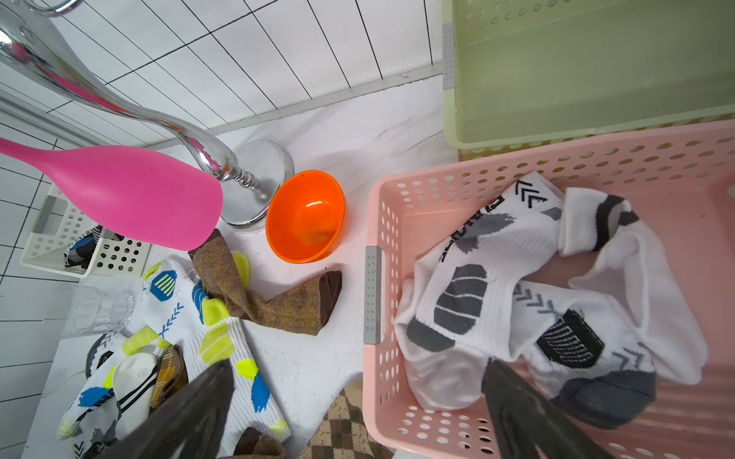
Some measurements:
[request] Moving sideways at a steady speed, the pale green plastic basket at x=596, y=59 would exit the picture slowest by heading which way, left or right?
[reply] left
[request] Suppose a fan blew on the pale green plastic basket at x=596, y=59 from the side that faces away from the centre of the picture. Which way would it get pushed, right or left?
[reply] left
